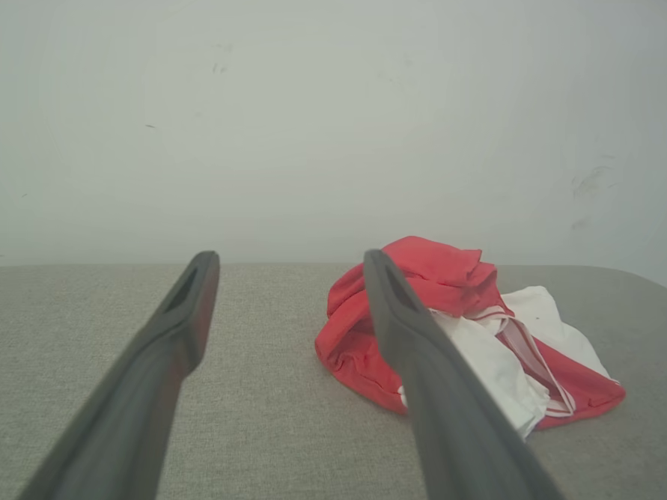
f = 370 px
Give me the depth of the garment at pixel (x=471, y=337). Give it in cm.
about 29.1 cm

I'd like the distance from the camera to the point at (x=240, y=255). Give it in cm.
about 66.8 cm

In this image, which is closer: the point at (x=94, y=324) or the point at (x=123, y=10)?
the point at (x=94, y=324)

Say the depth of the point at (x=653, y=275). Give it in cm.
about 93.6 cm

What's the camera depth reading for the point at (x=183, y=85)? Give it in cm.
about 53.9 cm

camera to the point at (x=76, y=150) longer than camera to the point at (x=416, y=403)? Return a boolean.
true

Find the distance between the garment at pixel (x=471, y=337) and the point at (x=240, y=255). Give it in cm.
about 47.1 cm

